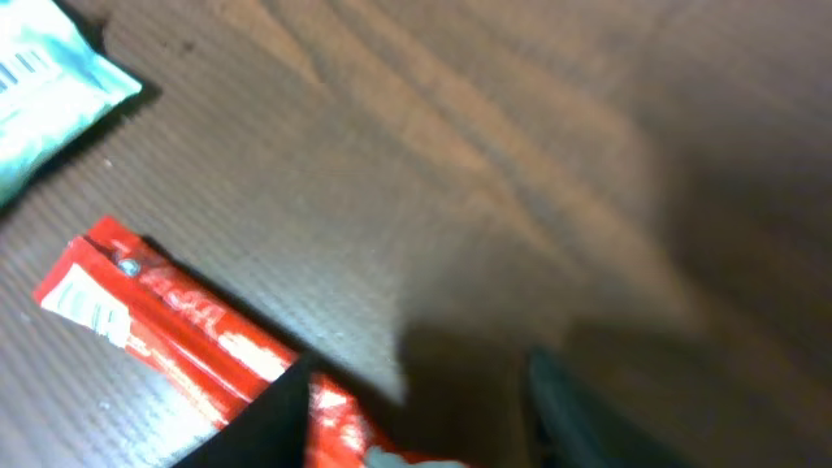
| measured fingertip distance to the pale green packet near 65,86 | 5.9 in |
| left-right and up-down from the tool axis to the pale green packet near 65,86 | left 4.6 in, up 2.3 in |
